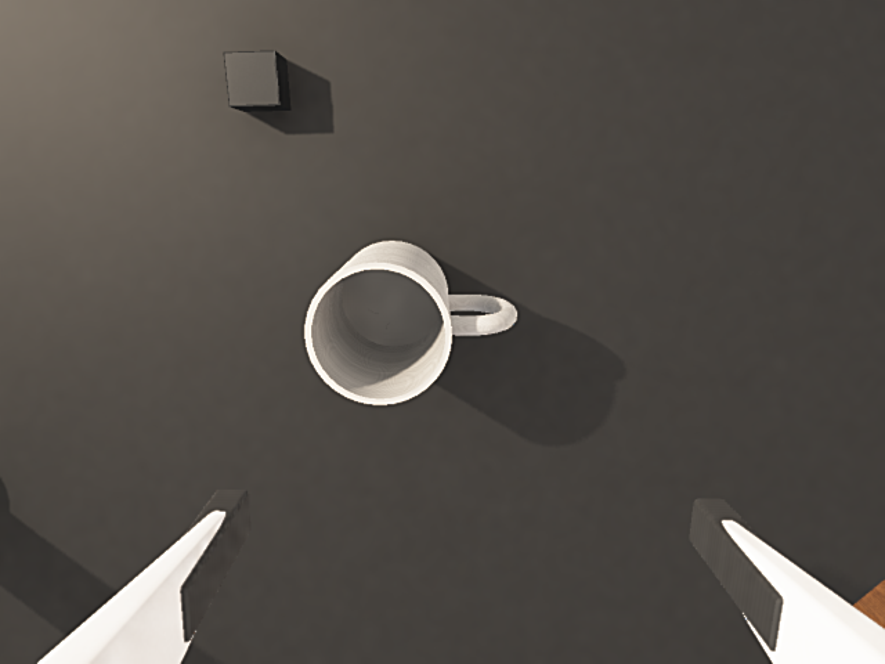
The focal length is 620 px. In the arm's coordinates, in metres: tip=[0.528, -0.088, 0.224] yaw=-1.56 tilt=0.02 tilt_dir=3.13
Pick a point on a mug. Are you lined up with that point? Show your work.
Mug: at (392, 324)
Spot straight below the gripper: (450, 304)
Error right in the image: about -0.037 m
Error up in the image: about -0.013 m
Image right, in the arm's axes = (cos(yaw), sin(yaw)) = (cos(-1.56), sin(-1.56)) = (0.011, -1.000)
Image up, in the arm's axes = (-sin(yaw), cos(yaw)) = (1.000, 0.011)
Move = error right * image right + error up * image up = -0.037 * (0.011, -1.000) + (-0.013) * (1.000, 0.011) = (-0.013, 0.037) m
Target = tip + move = (0.528, -0.088) + (-0.013, 0.037) = (0.515, -0.051) m
Distance to move = sqrt((-0.013)^2 + 0.037^2) = 0.039 m
Lined up (within 0.02 m)? 0.039 >= 0.02, so no
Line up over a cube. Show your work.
Cube: at (257, 80)
Spot straight below the gripper: (450, 304)
Error right in the image: about -0.109 m
Error up in the image: about 0.128 m
Image right, in the arm's axes = (cos(yaw), sin(yaw)) = (cos(-1.56), sin(-1.56)) = (0.011, -1.000)
Image up, in the arm's axes = (-sin(yaw), cos(yaw)) = (1.000, 0.011)
Move = error right * image right + error up * image up = -0.109 * (0.011, -1.000) + 0.128 * (1.000, 0.011) = (0.127, 0.110) m
Target = tip + move = (0.528, -0.088) + (0.127, 0.110) = (0.655, 0.022) m
Distance to move = sqrt(0.127^2 + 0.110^2) = 0.168 m
Lined up already (within 0.02 m)? 0.168 >= 0.02, so no
